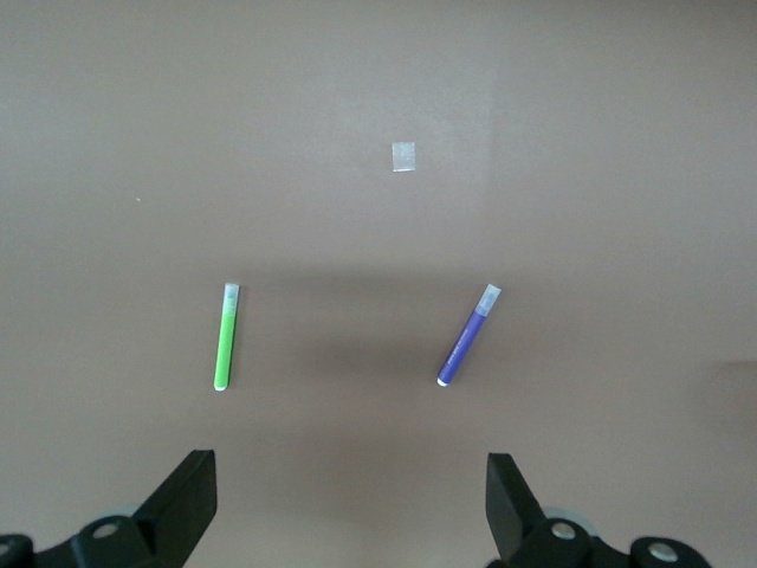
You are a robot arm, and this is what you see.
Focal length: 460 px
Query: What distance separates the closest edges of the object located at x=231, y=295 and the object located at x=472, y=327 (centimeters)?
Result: 25 centimeters
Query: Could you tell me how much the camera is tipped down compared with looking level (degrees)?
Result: 77 deg
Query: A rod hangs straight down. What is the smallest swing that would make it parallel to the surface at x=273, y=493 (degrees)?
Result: 90 deg
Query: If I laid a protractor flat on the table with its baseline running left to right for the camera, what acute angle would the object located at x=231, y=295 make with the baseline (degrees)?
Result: 79 deg
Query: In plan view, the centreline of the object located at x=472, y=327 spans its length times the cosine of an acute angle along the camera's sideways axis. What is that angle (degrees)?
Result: 64 deg
